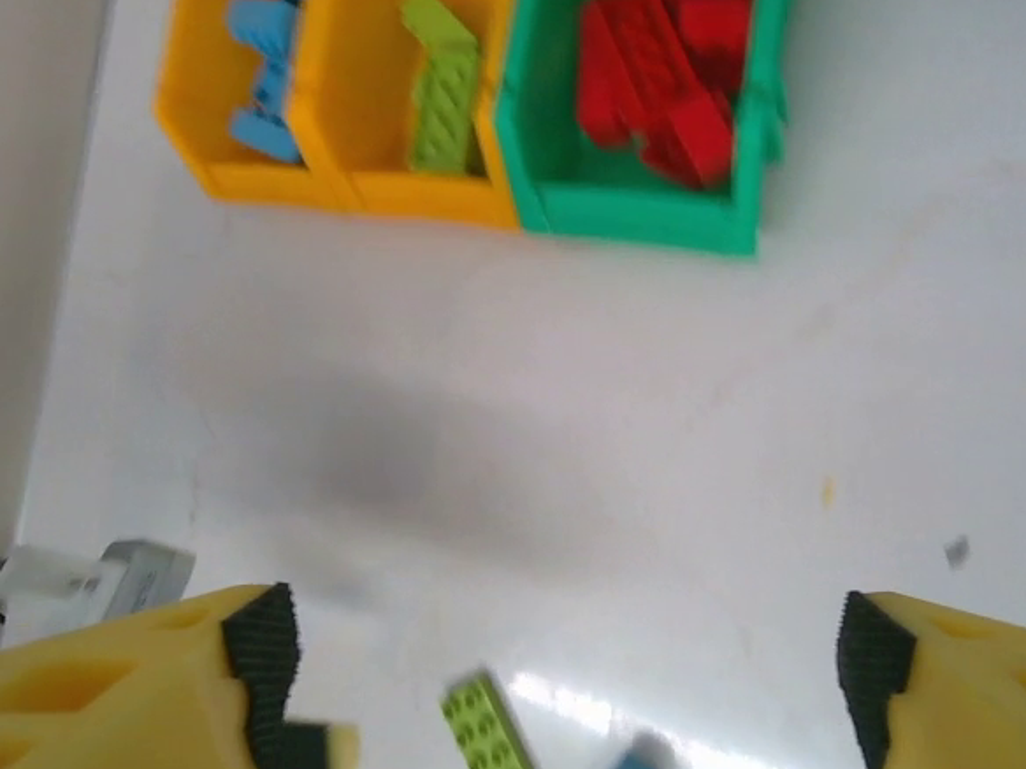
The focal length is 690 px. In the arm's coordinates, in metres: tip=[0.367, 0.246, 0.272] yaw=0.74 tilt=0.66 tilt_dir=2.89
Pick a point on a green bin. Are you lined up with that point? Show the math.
Green bin: pixel (642, 216)
Going straight down, the gripper lands at: (777, 483)
Error right in the image ≈ -0.055 m
Error up in the image ≈ 0.125 m
Image right, in the arm's axes = (cos(yaw), sin(yaw)) = (cos(0.74), sin(0.74)) = (0.738, 0.674)
Image up, in the arm's axes = (-sin(yaw), cos(yaw)) = (-0.674, 0.738)
Move = error right × image right + error up × image up = -0.055 × (0.738, 0.674) + 0.125 × (-0.674, 0.738) = (-0.125, 0.055) m
Goal = tip + move = (0.367, 0.246) + (-0.125, 0.055) = (0.242, 0.301) m
Length of the move = √((-0.125)² + 0.055²) = 0.137 m
Lined up (within 0.02 m)? 0.137 ≥ 0.02, so no
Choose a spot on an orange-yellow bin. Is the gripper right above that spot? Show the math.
Orange-yellow bin: pixel (424, 195)
Going straight down, the gripper lands at: (777, 483)
Error right in the image ≈ -0.180 m
Error up in the image ≈ 0.152 m
Image right, in the arm's axes = (cos(yaw), sin(yaw)) = (cos(0.74), sin(0.74)) = (0.738, 0.674)
Image up, in the arm's axes = (-sin(yaw), cos(yaw)) = (-0.674, 0.738)
Move = error right × image right + error up × image up = -0.180 × (0.738, 0.674) + 0.152 × (-0.674, 0.738) = (-0.235, -0.009) m
Goal = tip + move = (0.367, 0.246) + (-0.235, -0.009) = (0.132, 0.237) m
Length of the move = √((-0.235)² + (-0.009)²) = 0.235 m
Lined up (within 0.02 m)? 0.235 ≥ 0.02, so no
